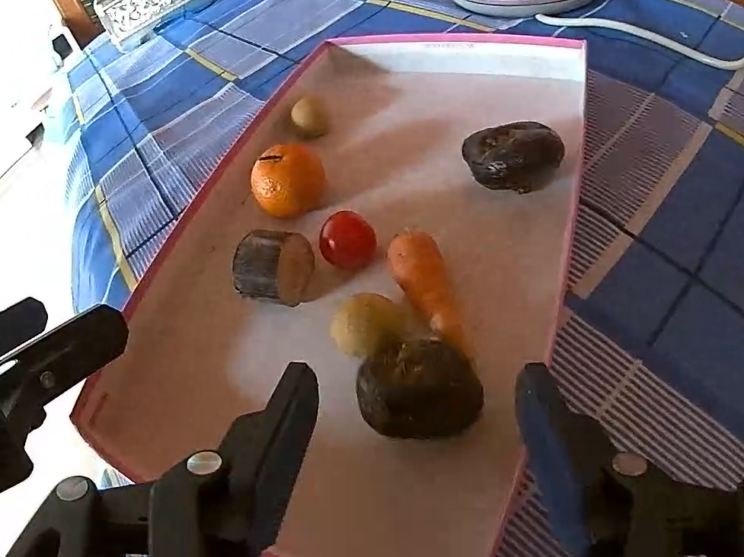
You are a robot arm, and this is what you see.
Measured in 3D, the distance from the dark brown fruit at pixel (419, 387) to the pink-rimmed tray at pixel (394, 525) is 5.3 cm.
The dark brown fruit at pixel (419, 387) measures 4.4 cm across.
